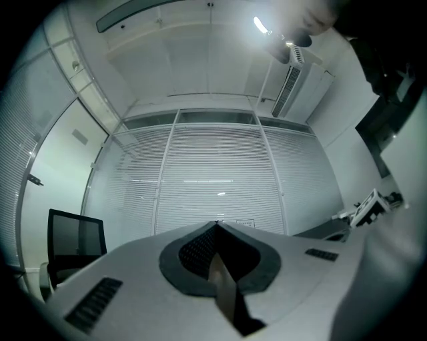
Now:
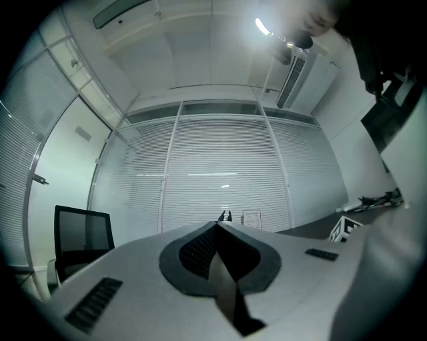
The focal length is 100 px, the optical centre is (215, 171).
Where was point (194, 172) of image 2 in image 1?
[189, 180]
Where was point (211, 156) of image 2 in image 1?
[206, 164]
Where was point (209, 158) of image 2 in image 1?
[204, 166]
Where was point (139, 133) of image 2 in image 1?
[136, 139]
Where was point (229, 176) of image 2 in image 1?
[224, 184]
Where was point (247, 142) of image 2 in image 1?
[242, 150]
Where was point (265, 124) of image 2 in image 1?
[260, 133]
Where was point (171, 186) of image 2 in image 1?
[165, 193]
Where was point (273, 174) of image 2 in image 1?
[267, 182]
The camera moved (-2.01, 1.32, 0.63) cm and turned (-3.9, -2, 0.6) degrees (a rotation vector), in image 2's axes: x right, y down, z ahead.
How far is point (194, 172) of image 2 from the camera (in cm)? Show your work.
Same point in image 1: (189, 180)
Lens distortion: small
Without the rotation = (189, 180) rotated by (3.9, 2, -0.6) degrees = (193, 173)
Shift in x = 193 - 194 = -1 px, too small to triangulate
Depth ≈ 100.6 cm
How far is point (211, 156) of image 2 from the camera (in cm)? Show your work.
Same point in image 1: (206, 164)
Lens distortion: small
Without the rotation = (206, 164) rotated by (3.9, 2, -0.6) degrees = (209, 157)
Shift in x = 209 - 211 = -2 px, too small to triangulate
Depth ≈ 107.4 cm
